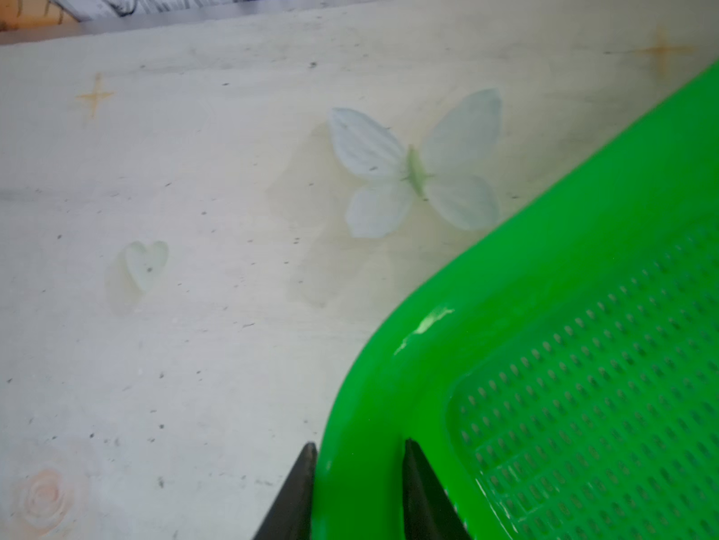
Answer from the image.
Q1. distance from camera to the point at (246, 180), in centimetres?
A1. 20.7 cm

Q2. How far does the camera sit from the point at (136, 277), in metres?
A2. 0.209 m

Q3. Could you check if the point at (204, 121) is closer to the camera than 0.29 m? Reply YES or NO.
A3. YES

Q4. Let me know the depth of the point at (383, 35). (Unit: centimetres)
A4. 20.7 cm

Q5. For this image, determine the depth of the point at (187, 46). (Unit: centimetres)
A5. 23.5 cm

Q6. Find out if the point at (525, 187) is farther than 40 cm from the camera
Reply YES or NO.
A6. NO

